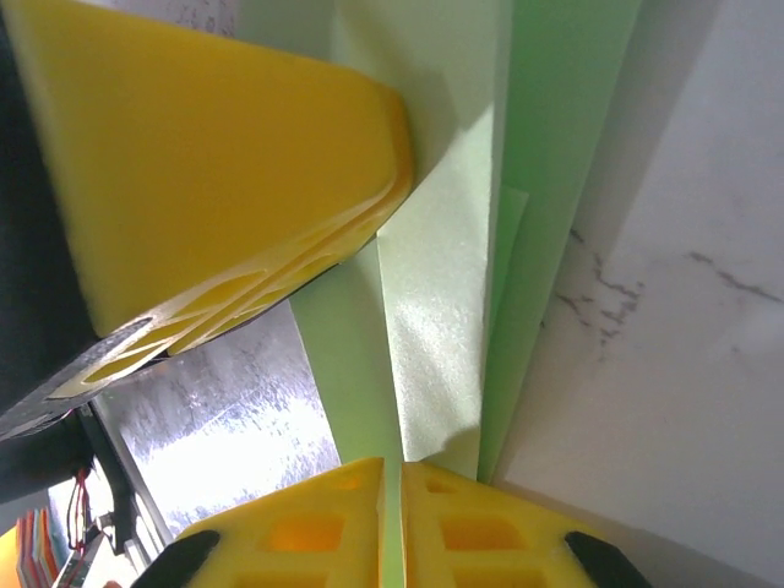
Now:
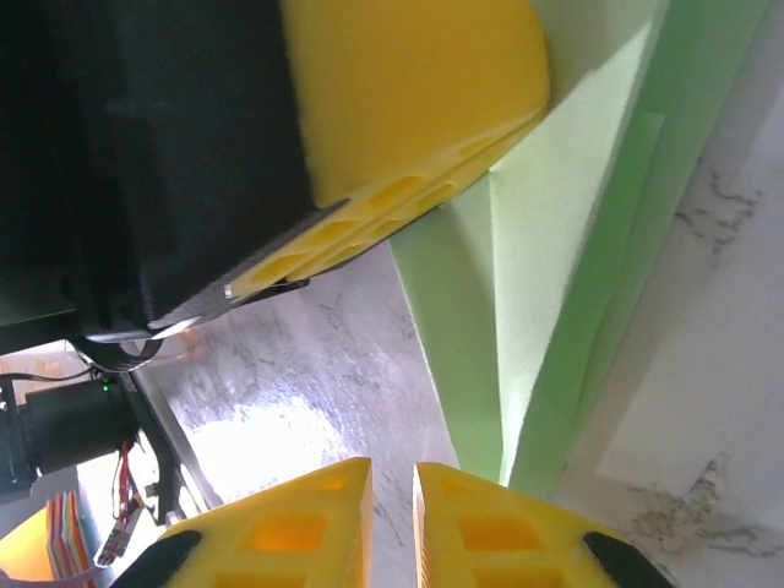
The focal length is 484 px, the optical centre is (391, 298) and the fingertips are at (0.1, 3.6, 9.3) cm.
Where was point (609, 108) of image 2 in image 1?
[473, 184]
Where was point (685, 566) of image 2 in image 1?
out of view
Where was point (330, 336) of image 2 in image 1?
[253, 383]
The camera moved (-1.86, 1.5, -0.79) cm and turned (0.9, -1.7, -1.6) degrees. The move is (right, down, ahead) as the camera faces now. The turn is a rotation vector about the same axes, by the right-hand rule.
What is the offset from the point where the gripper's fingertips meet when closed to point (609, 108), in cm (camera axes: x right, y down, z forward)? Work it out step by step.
In image 1: (473, 184)
Lens distortion: small
With the camera's turn undone = (473, 184) rotated by (-0.9, 1.7, 1.6) degrees = (491, 194)
Parallax in x = 491 − 609 = -118 px
Pixels from centre = 491 − 391 = 100 px
Depth = (focal length × move right − pixels from centre × move ahead) ÷ parallax = (484 × (-1.86) − 100 × (-0.79)) ÷ (-118) = (-900.24 − (-79)) ÷ (-118) = -821.24 ÷ (-118) = 7.0 cm
Right of the camera = (x − centre x) × depth ÷ focal length = (609 − 391) × 7.0 ÷ 484 = 3.2 cm
Down from the camera = (y − centre y) × depth ÷ focal length = (108 − 298) × 7.0 ÷ 484 = -2.7 cm
Offset = (right, down, depth) − fingertips = (3.2, -2.7, 7.0) − (0.1, 3.6, 9.3) = (3.1, -6.3, -2.3) cm
If I closed now, would that point be between the fingertips? no
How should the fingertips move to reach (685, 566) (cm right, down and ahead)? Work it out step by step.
In image 1: out of view, so can't triangulate
Depth by eye ≈ 8.1 cm
Right of the camera = (x − centre x) × depth ÷ focal length = (685 − 391) × 8.1 ÷ 484 = 4.9 cm
Down from the camera = (y − centre y) × depth ÷ focal length = (566 − 298) × 8.1 ÷ 484 = 4.5 cm
Offset = (right, down, depth) − fingertips = (4.9, 4.5, 8.1) − (0.1, 3.6, 9.3) = (4.8, 0.9, -1.2) cm
If I closed now, would that point be between the fingertips? maybe
